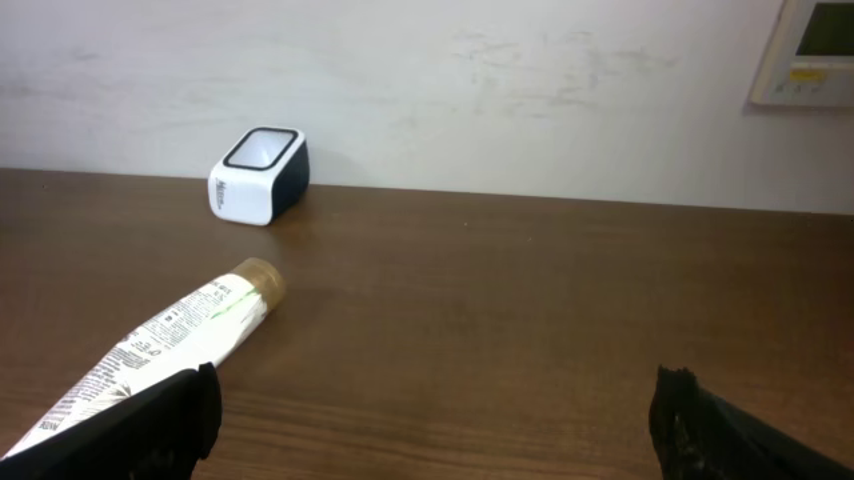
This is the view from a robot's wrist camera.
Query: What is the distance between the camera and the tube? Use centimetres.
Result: 30.4 centimetres.
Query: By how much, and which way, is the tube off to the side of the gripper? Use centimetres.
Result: Left by 16.5 centimetres.
